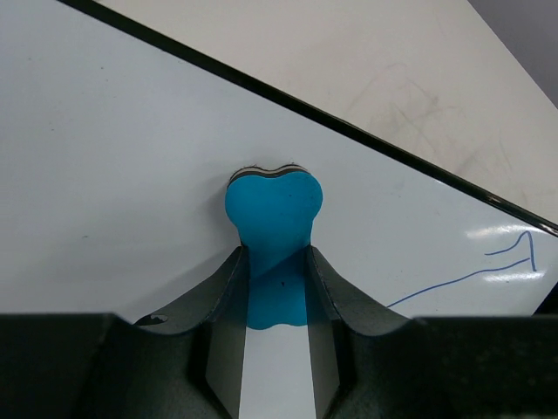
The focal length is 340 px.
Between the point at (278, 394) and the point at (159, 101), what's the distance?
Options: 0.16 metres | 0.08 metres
0.16 metres
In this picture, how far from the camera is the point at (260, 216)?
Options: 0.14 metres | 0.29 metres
0.14 metres
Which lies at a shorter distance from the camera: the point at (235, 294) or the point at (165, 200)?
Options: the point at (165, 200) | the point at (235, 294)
the point at (235, 294)
